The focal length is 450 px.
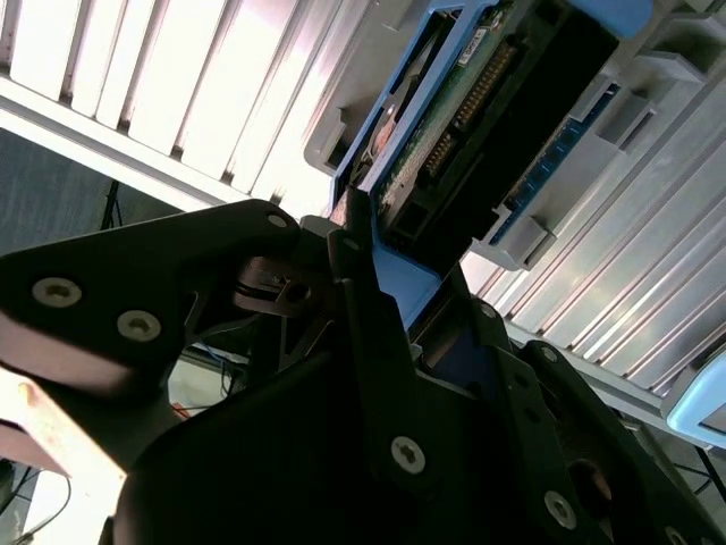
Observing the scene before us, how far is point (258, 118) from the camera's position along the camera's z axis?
1.057ft

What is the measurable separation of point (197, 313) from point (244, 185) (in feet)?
0.882

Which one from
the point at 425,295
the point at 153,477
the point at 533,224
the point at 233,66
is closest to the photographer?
the point at 153,477

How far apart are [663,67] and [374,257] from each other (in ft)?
0.942

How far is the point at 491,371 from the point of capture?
3.72 inches

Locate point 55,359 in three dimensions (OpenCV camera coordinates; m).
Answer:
(-0.043, 0.013, 0.062)

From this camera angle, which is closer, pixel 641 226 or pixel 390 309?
pixel 390 309

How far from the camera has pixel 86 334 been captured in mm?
63

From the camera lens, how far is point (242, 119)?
12.68 inches

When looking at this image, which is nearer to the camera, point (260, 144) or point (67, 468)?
point (67, 468)

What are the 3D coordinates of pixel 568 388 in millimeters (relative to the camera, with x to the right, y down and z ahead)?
(50, 29, 108)

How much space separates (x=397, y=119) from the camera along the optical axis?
0.595ft

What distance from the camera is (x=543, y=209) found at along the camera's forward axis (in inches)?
14.09

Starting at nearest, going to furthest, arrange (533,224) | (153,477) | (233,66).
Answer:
(153,477) < (233,66) < (533,224)

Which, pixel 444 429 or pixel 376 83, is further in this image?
pixel 376 83

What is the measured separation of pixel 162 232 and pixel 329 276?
38mm

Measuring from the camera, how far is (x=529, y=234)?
0.354 m

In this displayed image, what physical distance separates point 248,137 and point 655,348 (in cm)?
43.1

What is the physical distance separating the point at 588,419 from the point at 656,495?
19 mm

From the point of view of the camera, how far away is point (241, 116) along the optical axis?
1.052 ft

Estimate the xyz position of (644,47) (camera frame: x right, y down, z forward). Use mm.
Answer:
(192, -151, 301)

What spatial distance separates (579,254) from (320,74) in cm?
26.1

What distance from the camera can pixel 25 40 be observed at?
29.1 centimetres
